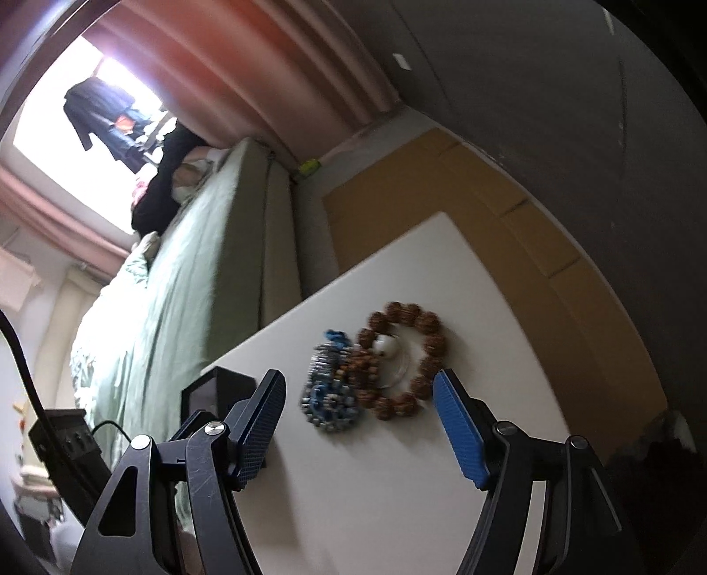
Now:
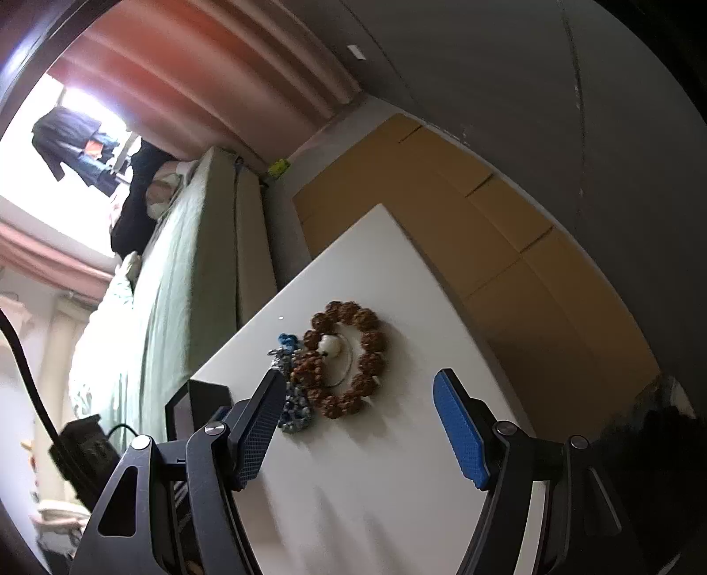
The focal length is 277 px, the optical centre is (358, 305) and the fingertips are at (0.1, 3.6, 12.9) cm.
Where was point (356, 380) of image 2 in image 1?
[417, 382]
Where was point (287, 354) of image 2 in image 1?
[336, 351]
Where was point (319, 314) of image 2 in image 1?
[377, 313]
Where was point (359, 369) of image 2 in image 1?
[420, 372]
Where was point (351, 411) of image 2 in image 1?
[407, 413]
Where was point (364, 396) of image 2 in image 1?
[420, 400]
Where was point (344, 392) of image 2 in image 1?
[403, 395]
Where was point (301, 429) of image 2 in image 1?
[342, 429]
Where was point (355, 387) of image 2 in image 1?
[415, 389]
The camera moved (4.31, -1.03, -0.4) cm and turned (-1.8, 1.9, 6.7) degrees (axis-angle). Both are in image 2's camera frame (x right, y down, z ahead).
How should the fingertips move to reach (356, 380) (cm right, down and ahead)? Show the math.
Same point in image 1: (417, 382)
Lens distortion: small
Without the rotation = (417, 382) rotated by (1.8, -1.9, -6.7) degrees = (415, 365)
Shift in x = 415 − 356 = 59 px
Pixels from centre = 415 − 358 = 57 px
Depth = (focal length × move right − pixels from centre × move ahead) ÷ shift = (277 × 4.31 − 57 × (-0.4)) ÷ 59 = (1193.87 − (-22.8)) ÷ 59 = 1216.67 ÷ 59 = 20.6 cm
Right of the camera ≈ -0.2 cm
Down from the camera ≈ 5.7 cm
From the fingertips = (right, down, depth) − fingertips = (-0.2, 5.7, 20.6) − (0.1, 3.6, 12.9) = (-0.3, 2.1, 7.7) cm
Between the fingers? no
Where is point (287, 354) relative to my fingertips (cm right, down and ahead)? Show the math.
Same point in image 1: (336, 351)
Lens distortion: small
Without the rotation = (336, 351) rotated by (1.8, -1.9, -6.7) degrees = (332, 345)
Shift in x = 332 − 287 = 45 px
Pixels from centre = 332 − 358 = -26 px
Depth = (focal length × move right − pixels from centre × move ahead) ÷ shift = (277 × 4.31 − (-26) × (-0.4)) ÷ 45 = (1193.87 − 10.4) ÷ 45 = 1183.47 ÷ 45 = 26.3 cm
Right of the camera ≈ -6.9 cm
Down from the camera ≈ 4.8 cm
From the fingertips = (right, down, depth) − fingertips = (-6.9, 4.8, 26.3) − (0.1, 3.6, 12.9) = (-7.0, 1.2, 13.4) cm
Between the fingers? no
